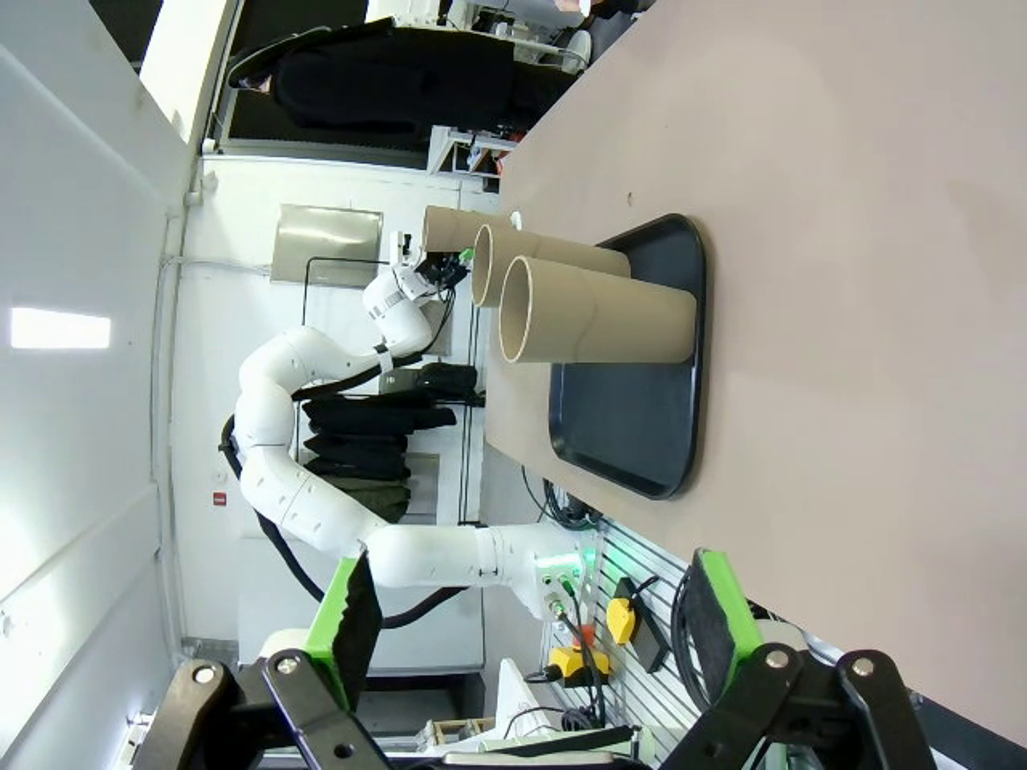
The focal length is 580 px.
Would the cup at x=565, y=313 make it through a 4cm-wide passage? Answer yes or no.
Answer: No.
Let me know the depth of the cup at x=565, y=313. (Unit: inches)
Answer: 17in.
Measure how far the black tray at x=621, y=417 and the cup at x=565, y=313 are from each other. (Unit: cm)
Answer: 22cm.
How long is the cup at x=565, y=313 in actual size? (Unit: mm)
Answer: 170mm.
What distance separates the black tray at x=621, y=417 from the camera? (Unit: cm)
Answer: 62cm.
